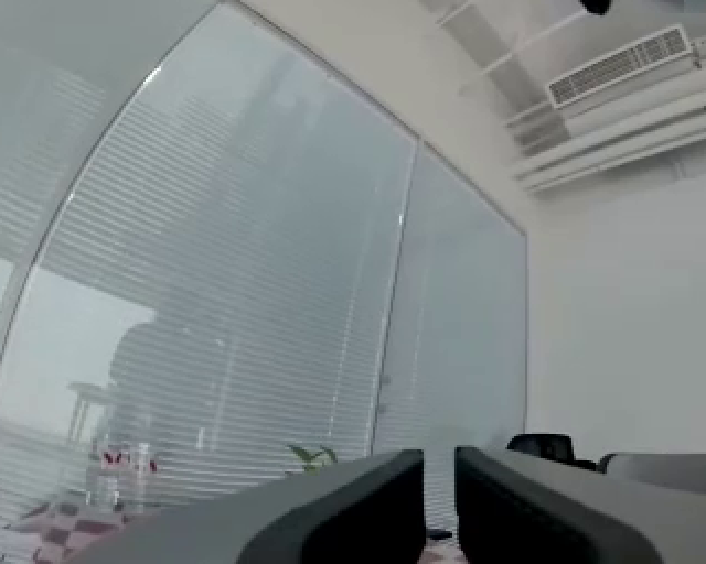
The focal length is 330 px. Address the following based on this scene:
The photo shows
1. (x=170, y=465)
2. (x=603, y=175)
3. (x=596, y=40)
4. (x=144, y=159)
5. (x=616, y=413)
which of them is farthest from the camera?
(x=603, y=175)

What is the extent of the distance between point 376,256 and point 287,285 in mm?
378

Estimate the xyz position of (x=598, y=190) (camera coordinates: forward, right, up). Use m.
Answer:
(1.929, 1.728, 0.699)

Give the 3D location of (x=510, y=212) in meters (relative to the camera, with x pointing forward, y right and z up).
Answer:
(1.955, 0.995, 0.464)

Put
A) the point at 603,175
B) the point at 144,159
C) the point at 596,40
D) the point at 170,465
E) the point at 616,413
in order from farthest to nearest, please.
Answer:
1. the point at 603,175
2. the point at 596,40
3. the point at 616,413
4. the point at 144,159
5. the point at 170,465

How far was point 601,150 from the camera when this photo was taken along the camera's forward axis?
1.653 m

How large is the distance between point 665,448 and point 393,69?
2384 mm

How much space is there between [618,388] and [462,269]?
3.640ft

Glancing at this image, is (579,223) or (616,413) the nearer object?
(616,413)

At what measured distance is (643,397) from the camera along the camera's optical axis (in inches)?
49.10

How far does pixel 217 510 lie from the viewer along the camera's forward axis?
0.234 feet

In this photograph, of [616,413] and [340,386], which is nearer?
[340,386]

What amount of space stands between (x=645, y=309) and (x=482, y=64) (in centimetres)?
201.1

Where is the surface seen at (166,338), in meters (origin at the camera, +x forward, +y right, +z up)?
(0.842, -0.484, -0.138)

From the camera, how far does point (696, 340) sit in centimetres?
112.4

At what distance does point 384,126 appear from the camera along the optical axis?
1442 millimetres

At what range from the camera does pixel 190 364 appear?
2.827ft

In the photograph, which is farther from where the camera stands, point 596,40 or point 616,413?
point 596,40

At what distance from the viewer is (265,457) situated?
0.907 meters

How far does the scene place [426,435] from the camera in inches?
48.63

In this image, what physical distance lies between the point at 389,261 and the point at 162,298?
79.9cm

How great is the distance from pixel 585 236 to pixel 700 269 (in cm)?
78.5

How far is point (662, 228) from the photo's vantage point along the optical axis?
1475mm
